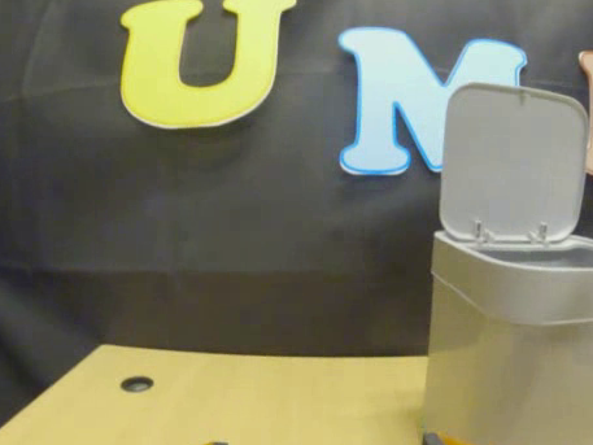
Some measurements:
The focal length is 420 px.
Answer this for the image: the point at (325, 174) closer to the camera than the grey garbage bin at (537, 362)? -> no
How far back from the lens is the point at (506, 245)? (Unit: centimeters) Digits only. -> 48.9
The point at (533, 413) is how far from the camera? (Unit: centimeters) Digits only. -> 29.3
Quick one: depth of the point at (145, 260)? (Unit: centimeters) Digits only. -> 78.1
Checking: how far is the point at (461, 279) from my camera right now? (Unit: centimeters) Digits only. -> 38.1
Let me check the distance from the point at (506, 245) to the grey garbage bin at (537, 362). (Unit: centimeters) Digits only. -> 23.5
